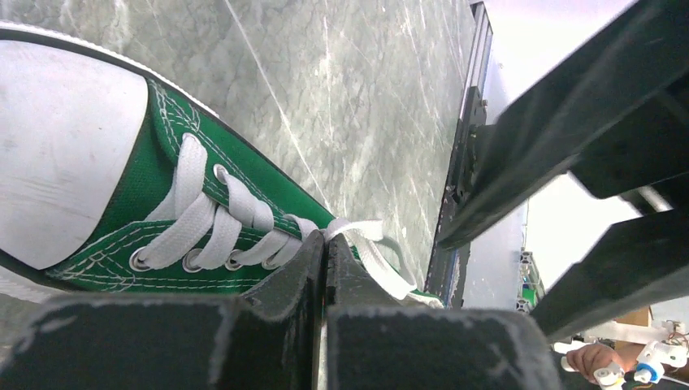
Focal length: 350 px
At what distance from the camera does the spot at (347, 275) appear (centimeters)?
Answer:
Around 9.6cm.
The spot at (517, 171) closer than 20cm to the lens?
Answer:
Yes.
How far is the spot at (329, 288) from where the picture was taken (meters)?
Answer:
Around 0.088m.
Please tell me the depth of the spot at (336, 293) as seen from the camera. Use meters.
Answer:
Around 0.083m.
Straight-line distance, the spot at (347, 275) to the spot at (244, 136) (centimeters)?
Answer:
Around 13.3cm.
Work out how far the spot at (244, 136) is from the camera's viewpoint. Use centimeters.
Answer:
Around 20.2cm.
